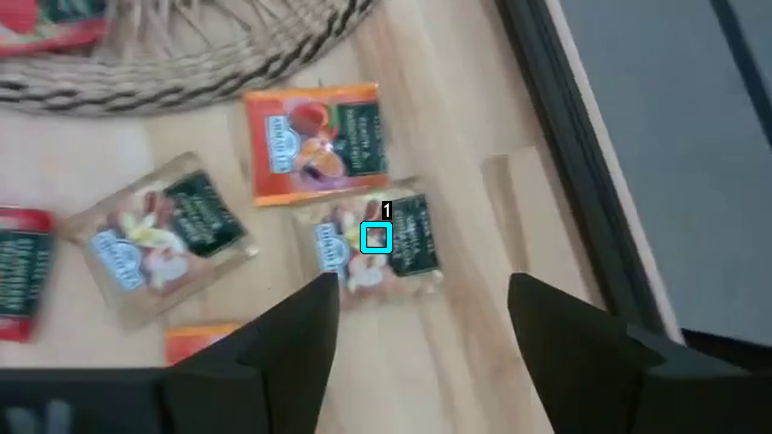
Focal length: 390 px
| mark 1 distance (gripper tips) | 0.117 meters |
